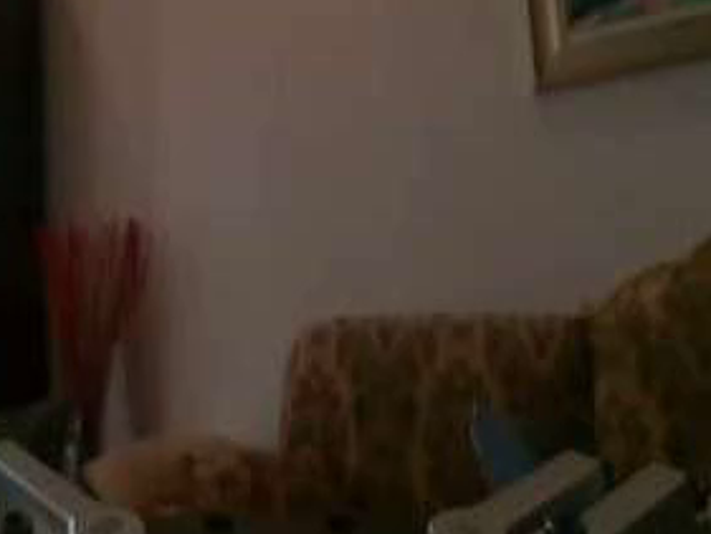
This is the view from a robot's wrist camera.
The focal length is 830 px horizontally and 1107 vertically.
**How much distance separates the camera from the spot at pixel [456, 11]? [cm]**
224.8 centimeters.

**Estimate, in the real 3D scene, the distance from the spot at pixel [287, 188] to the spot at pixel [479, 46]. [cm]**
64.0 centimeters.

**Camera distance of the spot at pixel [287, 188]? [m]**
2.469 meters.

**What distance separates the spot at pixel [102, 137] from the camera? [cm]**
280.7 centimeters.

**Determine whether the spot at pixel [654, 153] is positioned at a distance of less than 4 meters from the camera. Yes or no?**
Yes.

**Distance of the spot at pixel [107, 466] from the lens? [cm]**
211.8 centimeters.

